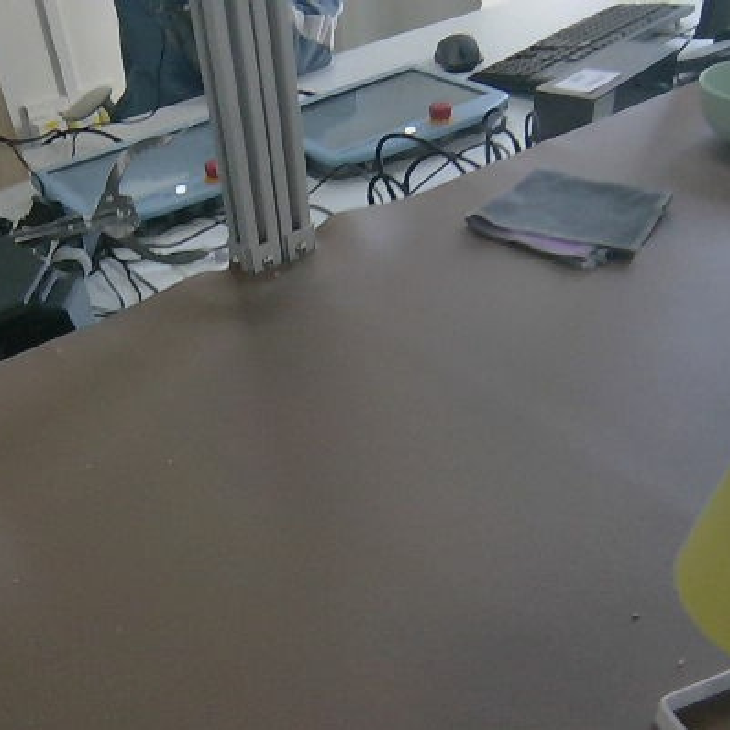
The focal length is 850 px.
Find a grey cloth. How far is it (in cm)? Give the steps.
Location: (580, 221)
Edges: (490, 202), (650, 233)
Apparent size = sqrt((650 - 490)**2 + (233 - 202)**2) = 163 px
True size ~ 12.7 cm
Depth = focal length * true size / apparent size = 850 * 12.7 / 163 = 66.2 cm
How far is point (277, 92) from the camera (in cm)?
60.2
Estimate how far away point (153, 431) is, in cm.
53.8
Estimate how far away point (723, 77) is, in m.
0.78
